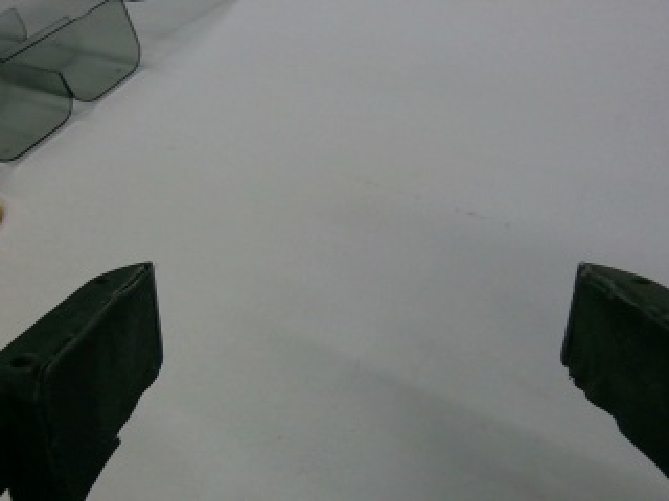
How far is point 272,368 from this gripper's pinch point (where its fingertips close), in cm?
5.6

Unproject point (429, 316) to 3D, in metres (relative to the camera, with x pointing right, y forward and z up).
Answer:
(0.033, 0.158, -0.023)

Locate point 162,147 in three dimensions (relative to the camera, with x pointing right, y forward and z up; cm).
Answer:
(-9.1, 23.6, 5.5)

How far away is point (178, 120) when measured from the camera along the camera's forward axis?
9.94 inches

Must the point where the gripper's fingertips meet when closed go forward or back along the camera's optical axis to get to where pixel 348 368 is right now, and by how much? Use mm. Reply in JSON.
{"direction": "forward", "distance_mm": 35}

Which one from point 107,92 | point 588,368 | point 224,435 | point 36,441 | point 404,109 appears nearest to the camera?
point 36,441

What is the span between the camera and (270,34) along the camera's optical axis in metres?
0.31

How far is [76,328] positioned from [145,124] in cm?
21.7

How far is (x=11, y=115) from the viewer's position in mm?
230

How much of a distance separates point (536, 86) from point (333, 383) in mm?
191

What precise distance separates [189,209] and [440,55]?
0.571 feet

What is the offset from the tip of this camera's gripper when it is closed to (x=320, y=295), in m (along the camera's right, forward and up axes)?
(-0.010, 0.055, -0.010)

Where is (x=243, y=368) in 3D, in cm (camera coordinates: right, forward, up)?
(-3.1, 15.1, -4.0)

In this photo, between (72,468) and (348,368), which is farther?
(348,368)

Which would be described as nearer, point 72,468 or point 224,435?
point 72,468

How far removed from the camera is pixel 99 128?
0.833ft

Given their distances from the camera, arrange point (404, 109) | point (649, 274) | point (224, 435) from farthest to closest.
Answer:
point (404, 109)
point (649, 274)
point (224, 435)

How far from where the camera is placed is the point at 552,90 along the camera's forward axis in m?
0.24

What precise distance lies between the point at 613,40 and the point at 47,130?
0.33 m

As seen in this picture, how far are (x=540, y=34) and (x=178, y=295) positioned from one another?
25.6 cm

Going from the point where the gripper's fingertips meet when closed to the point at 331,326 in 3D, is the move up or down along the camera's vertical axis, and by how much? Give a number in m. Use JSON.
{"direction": "down", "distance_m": 0.020}

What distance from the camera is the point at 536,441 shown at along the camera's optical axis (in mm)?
129

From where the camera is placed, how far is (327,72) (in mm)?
270

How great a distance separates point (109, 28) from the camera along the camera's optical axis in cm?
26.4

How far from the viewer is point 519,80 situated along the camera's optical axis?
0.24 meters

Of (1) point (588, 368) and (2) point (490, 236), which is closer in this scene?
(1) point (588, 368)

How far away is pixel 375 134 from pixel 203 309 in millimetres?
120
